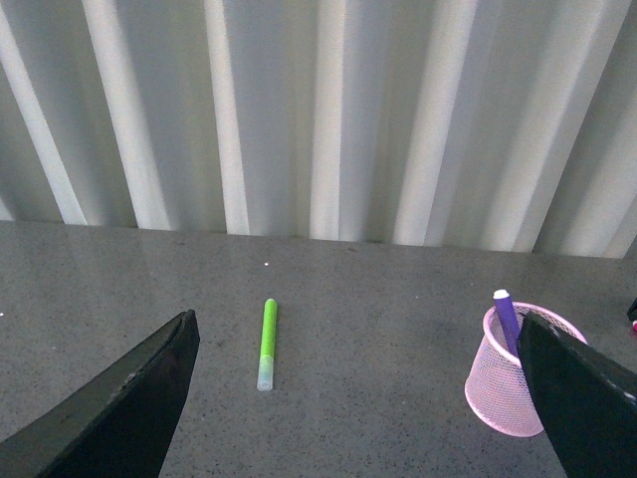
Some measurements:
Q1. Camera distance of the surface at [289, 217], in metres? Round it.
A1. 0.71 metres

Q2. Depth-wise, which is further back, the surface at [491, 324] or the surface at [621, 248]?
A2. The surface at [621, 248]

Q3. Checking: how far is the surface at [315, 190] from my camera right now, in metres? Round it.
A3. 0.64 metres

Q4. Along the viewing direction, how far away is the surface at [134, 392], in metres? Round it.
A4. 0.07 metres

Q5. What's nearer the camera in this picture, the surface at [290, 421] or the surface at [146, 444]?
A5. The surface at [146, 444]

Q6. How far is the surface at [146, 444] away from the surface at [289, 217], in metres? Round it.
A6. 0.63 metres

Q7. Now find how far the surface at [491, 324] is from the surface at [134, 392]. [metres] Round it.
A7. 0.38 metres

